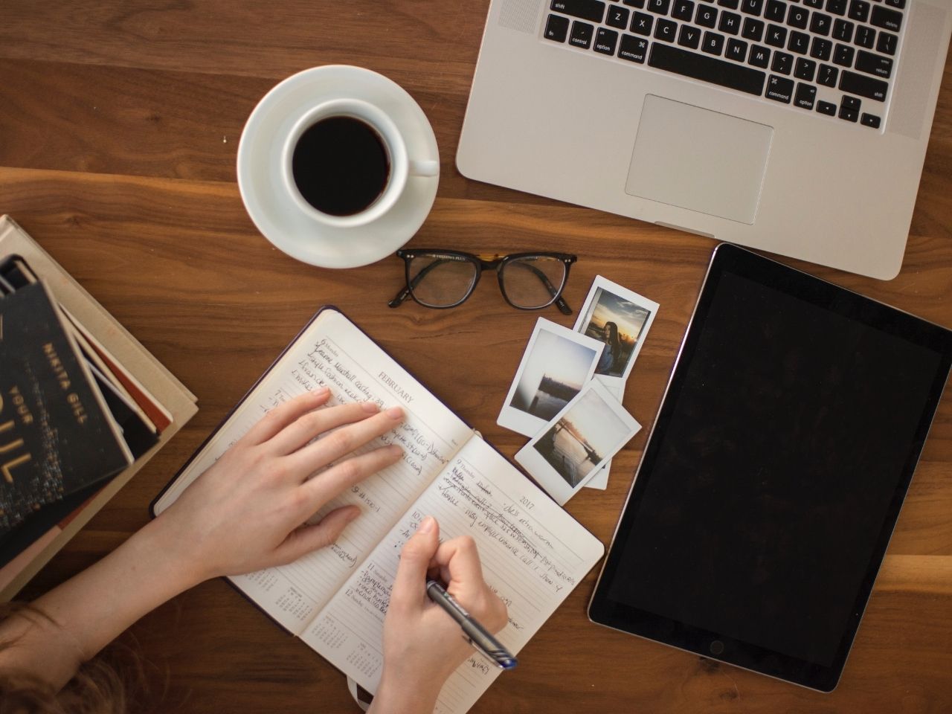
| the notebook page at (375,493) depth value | 738 mm. |
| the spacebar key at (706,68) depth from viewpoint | 725 mm. |
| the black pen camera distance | 683 mm. |
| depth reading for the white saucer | 656 mm. |
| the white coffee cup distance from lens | 652 mm. |
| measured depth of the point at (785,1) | 729 mm. |
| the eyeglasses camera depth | 738 mm. |
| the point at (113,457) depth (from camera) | 639 mm. |
